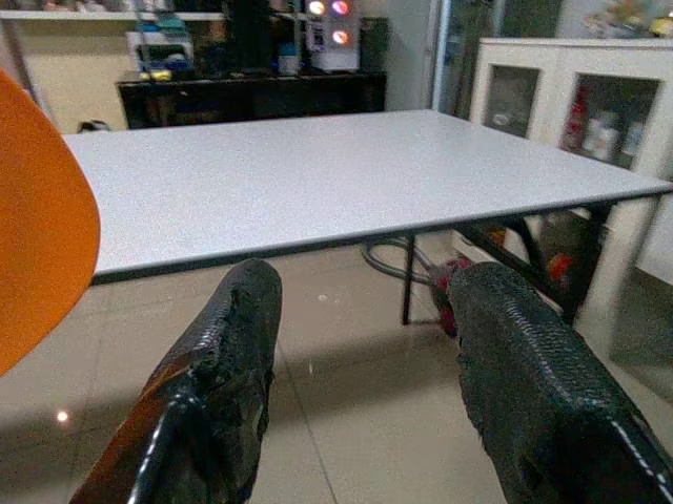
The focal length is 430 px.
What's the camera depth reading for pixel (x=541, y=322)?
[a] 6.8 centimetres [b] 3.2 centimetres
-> a
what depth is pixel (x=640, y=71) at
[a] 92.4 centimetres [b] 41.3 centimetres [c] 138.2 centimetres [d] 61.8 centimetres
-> a
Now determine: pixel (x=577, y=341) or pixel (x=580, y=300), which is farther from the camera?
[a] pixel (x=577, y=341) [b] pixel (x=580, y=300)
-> b
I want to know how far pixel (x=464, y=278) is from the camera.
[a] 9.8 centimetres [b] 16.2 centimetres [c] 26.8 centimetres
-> a
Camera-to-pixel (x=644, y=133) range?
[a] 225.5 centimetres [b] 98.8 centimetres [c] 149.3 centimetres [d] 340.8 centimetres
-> b
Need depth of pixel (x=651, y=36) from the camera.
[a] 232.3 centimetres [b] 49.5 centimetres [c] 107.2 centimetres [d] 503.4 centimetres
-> c
